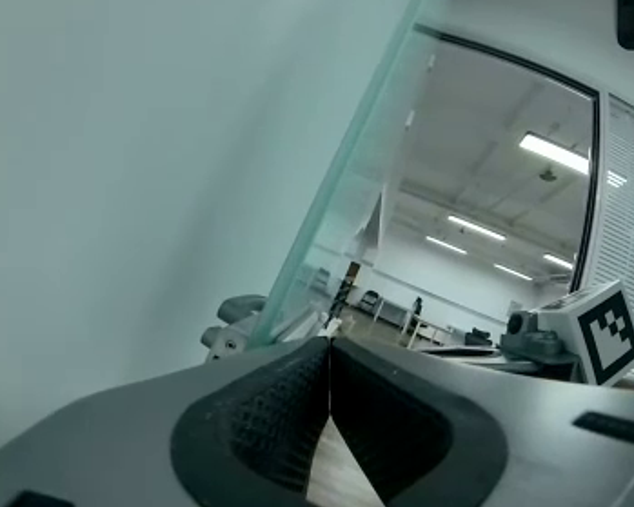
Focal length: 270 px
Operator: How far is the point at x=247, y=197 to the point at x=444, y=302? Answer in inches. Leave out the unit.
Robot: 205.2
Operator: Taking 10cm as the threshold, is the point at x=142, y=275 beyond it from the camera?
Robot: Yep.
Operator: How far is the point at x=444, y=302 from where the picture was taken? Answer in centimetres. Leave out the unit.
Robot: 485.2
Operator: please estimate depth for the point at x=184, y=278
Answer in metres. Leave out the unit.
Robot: 0.322
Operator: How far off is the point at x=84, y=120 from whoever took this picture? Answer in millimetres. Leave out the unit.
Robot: 141
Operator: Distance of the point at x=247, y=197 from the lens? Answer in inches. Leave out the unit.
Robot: 14.3
